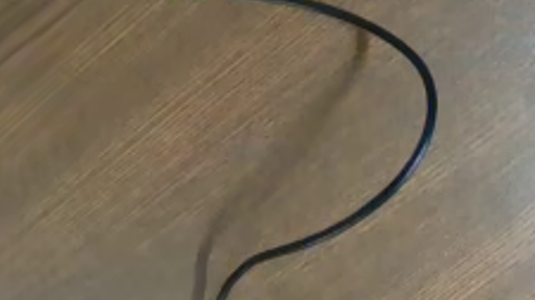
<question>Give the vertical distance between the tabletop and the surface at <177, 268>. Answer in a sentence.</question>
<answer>Relative to the tabletop, the height of the surface at <177, 268> is 0.0 in.</answer>
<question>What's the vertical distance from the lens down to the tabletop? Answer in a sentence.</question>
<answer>The camera is 15.1 in above the tabletop.</answer>
